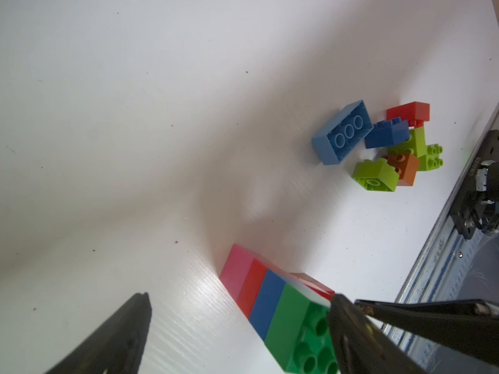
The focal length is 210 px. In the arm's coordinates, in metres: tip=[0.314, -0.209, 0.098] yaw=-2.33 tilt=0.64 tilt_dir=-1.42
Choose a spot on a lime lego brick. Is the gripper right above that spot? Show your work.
Lime lego brick: pixel (374, 174)
Where the gripper would land: (197, 254)
Offset right in the picture ≈ 0.181 m
Offset up in the picture ≈ 0.064 m
Picture right, in the arm's axes = (cos(yaw), sin(yaw)) = (cos(-2.33), sin(-2.33)) = (-0.688, -0.725)
Picture up, in the arm's axes = (-sin(yaw), cos(yaw)) = (0.725, -0.688)
Move = offset right × picture right + offset up × picture up = 0.181 × (-0.688, -0.725) + 0.064 × (0.725, -0.688) = (-0.078, -0.175) m
New position = tip + move = (0.314, -0.209) + (-0.078, -0.175) = (0.236, -0.384) m
Distance to move = √((-0.078)² + (-0.175)²) = 0.192 m
Lined up (within 0.02 m)? 0.192 ≥ 0.02, so no
